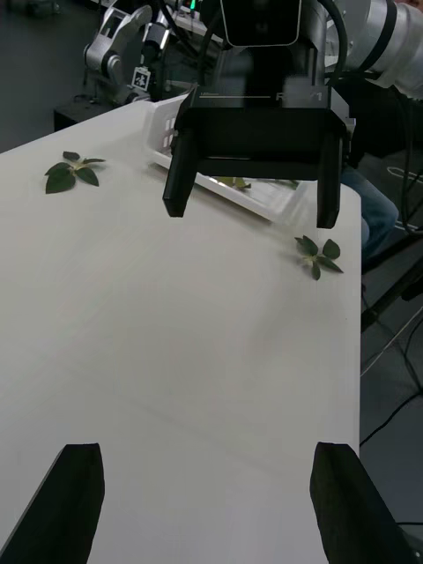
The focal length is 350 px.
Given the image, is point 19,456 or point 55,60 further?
point 55,60

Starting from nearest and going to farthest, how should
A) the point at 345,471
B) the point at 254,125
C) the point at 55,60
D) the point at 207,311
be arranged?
the point at 345,471, the point at 254,125, the point at 207,311, the point at 55,60

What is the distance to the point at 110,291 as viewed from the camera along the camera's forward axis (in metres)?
0.486

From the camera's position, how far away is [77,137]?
777 mm

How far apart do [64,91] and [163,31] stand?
1581 mm

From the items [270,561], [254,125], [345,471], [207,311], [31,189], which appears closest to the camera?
[345,471]

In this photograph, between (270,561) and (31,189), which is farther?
(31,189)

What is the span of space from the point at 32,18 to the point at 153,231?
17.407 ft

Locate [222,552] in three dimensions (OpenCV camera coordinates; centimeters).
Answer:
(1.2, 24.2, 30.6)

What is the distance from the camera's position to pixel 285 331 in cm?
52.5

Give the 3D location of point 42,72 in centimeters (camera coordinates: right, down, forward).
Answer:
(-153.9, -193.7, 315.5)

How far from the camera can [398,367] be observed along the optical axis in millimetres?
1643

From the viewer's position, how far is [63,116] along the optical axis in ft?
7.113

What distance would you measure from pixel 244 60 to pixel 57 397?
1.166 feet

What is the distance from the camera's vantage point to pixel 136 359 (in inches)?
16.50

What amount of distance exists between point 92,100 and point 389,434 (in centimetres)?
276.1

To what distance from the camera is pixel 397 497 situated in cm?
120.6

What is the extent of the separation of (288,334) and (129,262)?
0.267 meters

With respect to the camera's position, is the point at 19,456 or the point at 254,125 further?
the point at 19,456

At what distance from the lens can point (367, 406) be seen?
4.735 feet

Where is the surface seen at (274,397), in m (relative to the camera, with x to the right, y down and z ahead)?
(0.082, 0.147, 0.436)

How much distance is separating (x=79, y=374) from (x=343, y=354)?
375 millimetres

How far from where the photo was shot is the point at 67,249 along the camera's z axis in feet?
1.702
